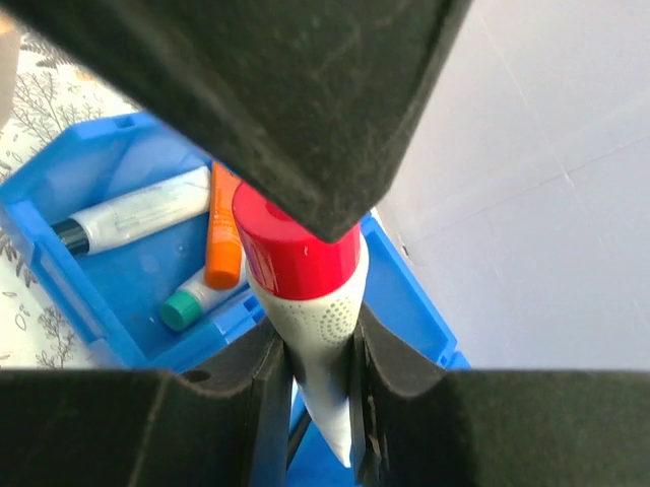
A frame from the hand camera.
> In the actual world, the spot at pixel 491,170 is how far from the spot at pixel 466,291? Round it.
16 centimetres
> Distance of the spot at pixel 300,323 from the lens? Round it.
9 centimetres
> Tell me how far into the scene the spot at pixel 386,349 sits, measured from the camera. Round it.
9 centimetres
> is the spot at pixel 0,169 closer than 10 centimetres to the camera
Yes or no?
No
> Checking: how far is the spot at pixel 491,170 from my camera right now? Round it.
50 centimetres
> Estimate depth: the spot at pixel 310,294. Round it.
8 centimetres
